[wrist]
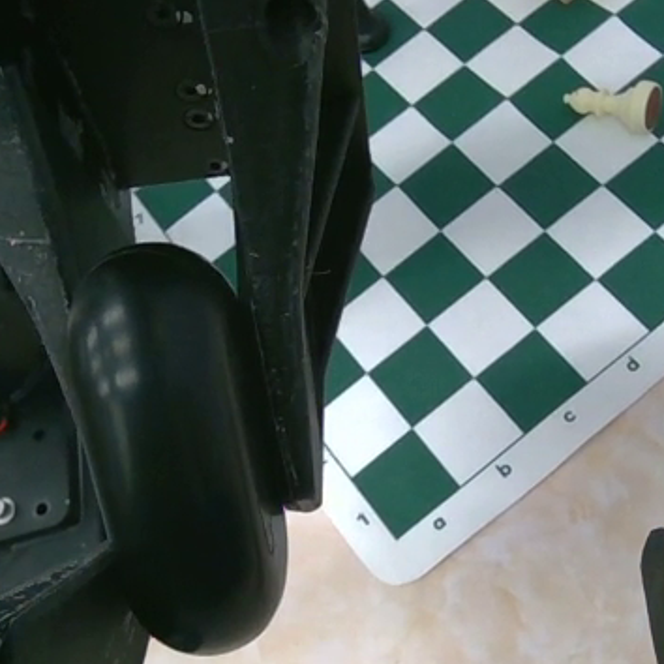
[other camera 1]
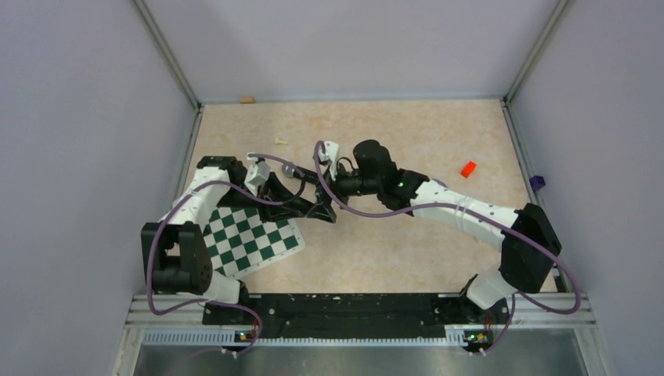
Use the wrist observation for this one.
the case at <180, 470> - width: 1.1 inches
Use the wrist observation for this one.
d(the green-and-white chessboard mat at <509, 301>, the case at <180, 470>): 11.3 inches
